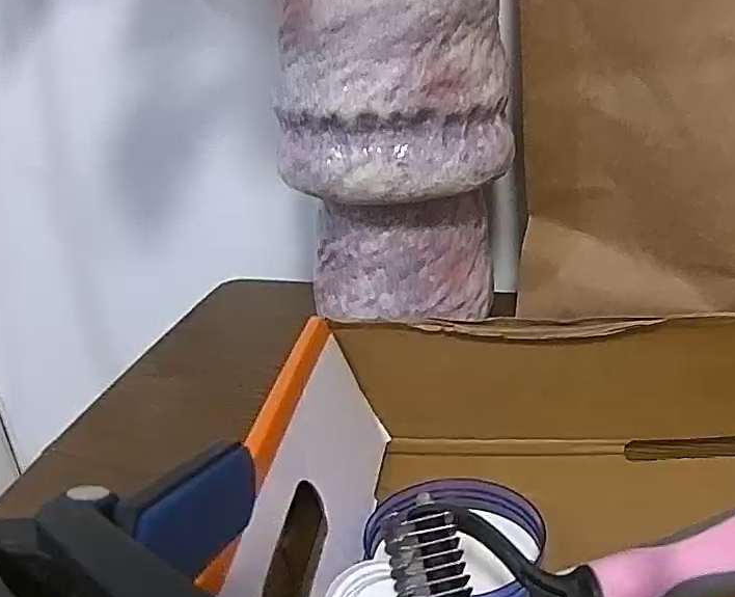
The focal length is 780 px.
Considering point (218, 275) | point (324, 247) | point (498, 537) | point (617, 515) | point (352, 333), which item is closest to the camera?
point (498, 537)

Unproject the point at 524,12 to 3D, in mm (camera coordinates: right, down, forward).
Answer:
(86, -163, 415)

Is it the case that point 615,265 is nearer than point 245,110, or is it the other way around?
point 615,265

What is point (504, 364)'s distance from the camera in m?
0.33

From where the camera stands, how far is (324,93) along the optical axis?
0.38 metres

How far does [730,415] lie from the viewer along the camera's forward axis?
1.051 feet

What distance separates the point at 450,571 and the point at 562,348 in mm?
129

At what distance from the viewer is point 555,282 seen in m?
0.44

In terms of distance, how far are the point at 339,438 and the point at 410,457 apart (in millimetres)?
55

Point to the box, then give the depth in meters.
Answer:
(674, 383), 0.318 meters

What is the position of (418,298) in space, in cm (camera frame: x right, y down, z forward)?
(2.8, 0.0, 42.7)

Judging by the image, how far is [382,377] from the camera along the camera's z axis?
34.0cm

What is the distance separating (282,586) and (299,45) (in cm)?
26.2

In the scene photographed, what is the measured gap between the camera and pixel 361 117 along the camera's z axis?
1.224 ft

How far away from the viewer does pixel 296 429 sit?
27.4 cm

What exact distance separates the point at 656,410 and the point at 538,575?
0.443ft

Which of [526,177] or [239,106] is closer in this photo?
[526,177]

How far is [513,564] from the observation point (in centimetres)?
22.6
